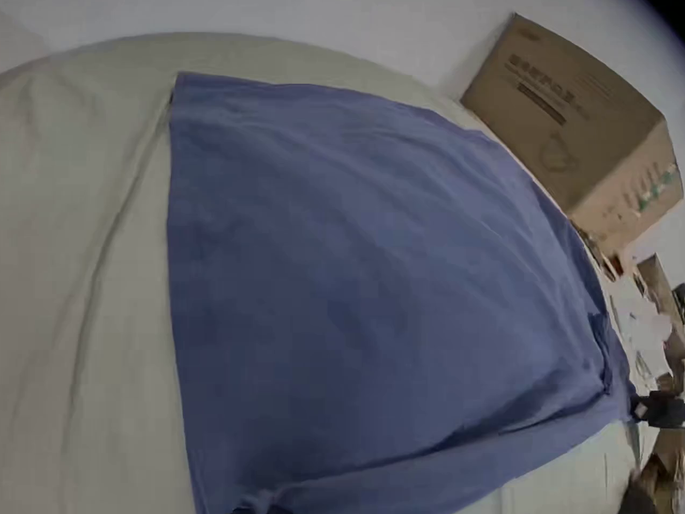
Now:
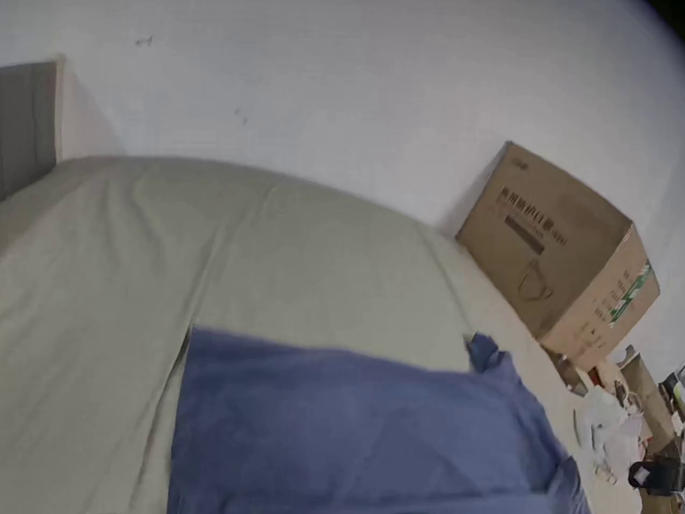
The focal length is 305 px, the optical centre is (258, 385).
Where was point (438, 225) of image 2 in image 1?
[438, 87]
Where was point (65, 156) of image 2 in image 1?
out of view
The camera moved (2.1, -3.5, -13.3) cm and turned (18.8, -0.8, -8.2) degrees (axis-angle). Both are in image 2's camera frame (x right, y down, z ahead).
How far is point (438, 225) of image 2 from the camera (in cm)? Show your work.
Match in image 1: (438, 87)
Lens distortion: too large to triangulate
Estimated depth ≈ 97.0 cm
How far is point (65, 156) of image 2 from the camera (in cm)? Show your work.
Match in image 1: out of view, so can't triangulate
Estimated depth ≈ 70.1 cm
